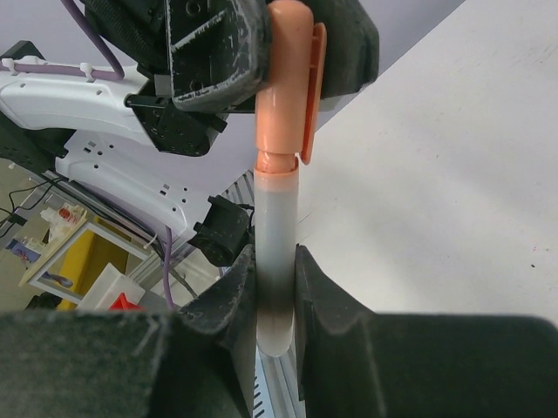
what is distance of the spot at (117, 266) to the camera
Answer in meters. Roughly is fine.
3.14 meters

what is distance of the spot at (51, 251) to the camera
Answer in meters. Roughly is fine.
2.01 meters

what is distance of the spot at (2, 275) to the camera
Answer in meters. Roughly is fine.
2.68 meters

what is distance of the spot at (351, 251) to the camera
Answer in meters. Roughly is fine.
0.47 meters

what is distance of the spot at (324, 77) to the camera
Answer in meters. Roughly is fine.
0.10 meters

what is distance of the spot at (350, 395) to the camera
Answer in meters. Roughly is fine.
0.04 meters

